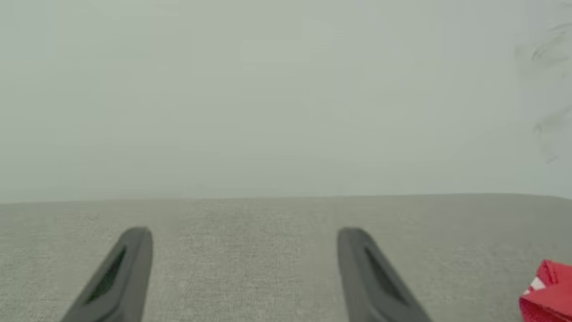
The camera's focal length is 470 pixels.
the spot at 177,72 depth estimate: 63.9 cm.
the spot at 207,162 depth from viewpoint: 68.0 cm.
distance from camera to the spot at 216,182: 69.2 cm.
